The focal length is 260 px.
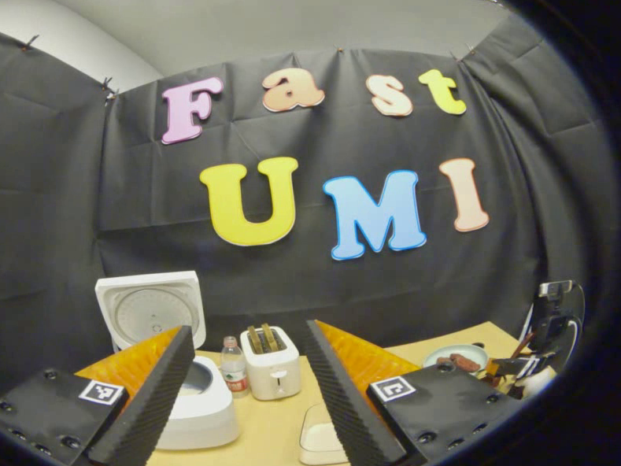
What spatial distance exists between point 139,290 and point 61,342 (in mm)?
618

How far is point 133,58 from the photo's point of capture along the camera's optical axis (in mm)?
1577

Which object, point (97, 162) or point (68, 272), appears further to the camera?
point (97, 162)

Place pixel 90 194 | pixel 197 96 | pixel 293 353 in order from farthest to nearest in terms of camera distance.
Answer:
pixel 197 96
pixel 90 194
pixel 293 353

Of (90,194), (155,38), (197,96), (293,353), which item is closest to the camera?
(293,353)

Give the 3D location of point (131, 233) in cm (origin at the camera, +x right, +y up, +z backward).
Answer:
(-72.8, -1.3, -84.0)

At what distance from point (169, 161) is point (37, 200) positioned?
59.9cm

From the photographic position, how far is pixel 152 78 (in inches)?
76.99

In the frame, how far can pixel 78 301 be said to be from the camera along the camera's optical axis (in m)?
0.648

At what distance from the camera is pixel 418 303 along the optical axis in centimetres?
90.5

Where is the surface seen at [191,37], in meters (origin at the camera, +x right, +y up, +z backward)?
(-1.064, 2.356, -1.647)

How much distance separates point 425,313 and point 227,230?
86.9 cm

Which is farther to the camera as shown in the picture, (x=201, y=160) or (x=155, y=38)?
(x=155, y=38)

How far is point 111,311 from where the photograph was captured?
438 mm

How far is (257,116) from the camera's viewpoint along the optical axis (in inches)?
35.14

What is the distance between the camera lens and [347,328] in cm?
90.1

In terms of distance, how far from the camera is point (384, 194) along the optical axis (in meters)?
0.892

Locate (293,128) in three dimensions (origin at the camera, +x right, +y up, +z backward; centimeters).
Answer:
(-4.6, 45.1, -88.9)

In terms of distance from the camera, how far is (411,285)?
90.2 centimetres

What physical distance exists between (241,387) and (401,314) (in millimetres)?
649

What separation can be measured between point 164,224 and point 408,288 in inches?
39.04

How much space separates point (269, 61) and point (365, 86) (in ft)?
1.536

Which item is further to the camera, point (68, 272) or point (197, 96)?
point (197, 96)
